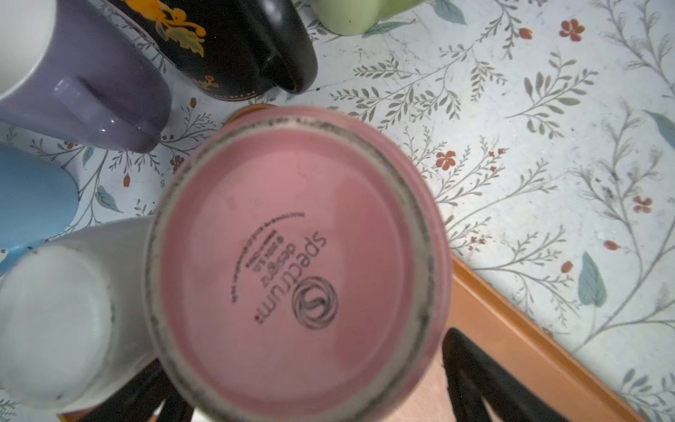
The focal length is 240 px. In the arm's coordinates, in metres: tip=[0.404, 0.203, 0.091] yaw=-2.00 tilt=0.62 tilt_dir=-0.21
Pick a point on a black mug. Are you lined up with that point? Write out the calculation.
Black mug: pixel (240, 47)
Going straight down, the gripper lands at: (322, 340)
Error right in the image ≈ -0.056 m
Error up in the image ≈ 0.148 m
Image right, in the arm's axes = (cos(yaw), sin(yaw)) = (cos(-2.00), sin(-2.00)) = (-0.416, -0.909)
Image up, in the arm's axes = (-sin(yaw), cos(yaw)) = (0.909, -0.416)
Move = error right × image right + error up × image up = -0.056 × (-0.416, -0.909) + 0.148 × (0.909, -0.416) = (0.158, -0.011) m
New position = tip + move = (0.404, 0.203) + (0.158, -0.011) = (0.562, 0.192) m
Distance to move = √(0.158² + (-0.011)²) = 0.158 m
Lined up (within 0.02 m)? 0.158 ≥ 0.02, so no
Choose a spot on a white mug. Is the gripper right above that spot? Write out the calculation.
White mug: pixel (76, 346)
Going straight down, the gripper lands at: (322, 340)
Error right in the image ≈ -0.080 m
Error up in the image ≈ 0.004 m
Image right, in the arm's axes = (cos(yaw), sin(yaw)) = (cos(-2.00), sin(-2.00)) = (-0.416, -0.909)
Image up, in the arm's axes = (-sin(yaw), cos(yaw)) = (0.909, -0.416)
Move = error right × image right + error up × image up = -0.080 × (-0.416, -0.909) + 0.004 × (0.909, -0.416) = (0.037, 0.071) m
New position = tip + move = (0.404, 0.203) + (0.037, 0.071) = (0.441, 0.274) m
Distance to move = √(0.037² + 0.071²) = 0.080 m
Lined up (within 0.02 m)? 0.080 ≥ 0.02, so no
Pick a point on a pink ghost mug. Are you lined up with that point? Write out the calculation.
Pink ghost mug: pixel (301, 191)
Going straight down, the gripper lands at: (322, 340)
Error right in the image ≈ 0.000 m
Error up in the image ≈ 0.050 m
Image right, in the arm's axes = (cos(yaw), sin(yaw)) = (cos(-2.00), sin(-2.00)) = (-0.416, -0.909)
Image up, in the arm's axes = (-sin(yaw), cos(yaw)) = (0.909, -0.416)
Move = error right × image right + error up × image up = 0.000 × (-0.416, -0.909) + 0.050 × (0.909, -0.416) = (0.045, -0.021) m
New position = tip + move = (0.404, 0.203) + (0.045, -0.021) = (0.449, 0.182) m
Distance to move = √(0.045² + (-0.021)²) = 0.050 m
Lined up (within 0.02 m)? 0.050 ≥ 0.02, so no
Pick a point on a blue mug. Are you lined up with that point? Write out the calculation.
Blue mug: pixel (52, 195)
Going straight down, the gripper lands at: (322, 340)
Error right in the image ≈ -0.221 m
Error up in the image ≈ 0.069 m
Image right, in the arm's axes = (cos(yaw), sin(yaw)) = (cos(-2.00), sin(-2.00)) = (-0.416, -0.909)
Image up, in the arm's axes = (-sin(yaw), cos(yaw)) = (0.909, -0.416)
Move = error right × image right + error up × image up = -0.221 × (-0.416, -0.909) + 0.069 × (0.909, -0.416) = (0.155, 0.172) m
New position = tip + move = (0.404, 0.203) + (0.155, 0.172) = (0.559, 0.375) m
Distance to move = √(0.155² + 0.172²) = 0.232 m
Lined up (within 0.02 m)? 0.232 ≥ 0.02, so no
